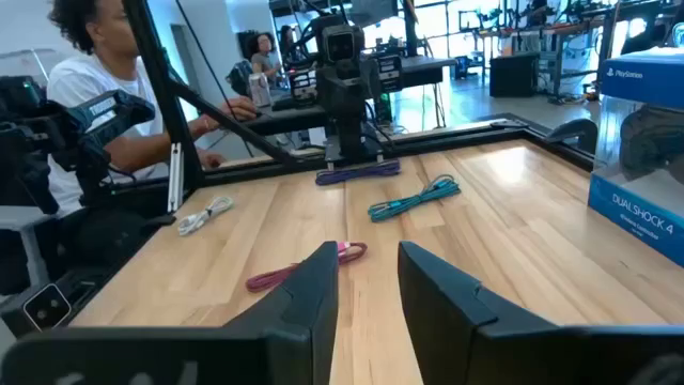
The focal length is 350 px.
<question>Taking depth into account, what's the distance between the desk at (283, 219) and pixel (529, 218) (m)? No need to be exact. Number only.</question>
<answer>0.36</answer>
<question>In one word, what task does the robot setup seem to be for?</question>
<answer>Sorting</answer>
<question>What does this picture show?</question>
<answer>A gripper's view of a wooden tabletop with several bundled cables on it, a blue box to the right, and robot equipment and people in the background.</answer>
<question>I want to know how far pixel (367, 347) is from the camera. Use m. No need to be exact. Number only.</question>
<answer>0.31</answer>
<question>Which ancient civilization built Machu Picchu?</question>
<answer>The Inca</answer>
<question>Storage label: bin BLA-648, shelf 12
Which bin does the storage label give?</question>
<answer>The label gives bin BLA-648.</answer>
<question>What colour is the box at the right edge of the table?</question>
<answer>Blue</answer>
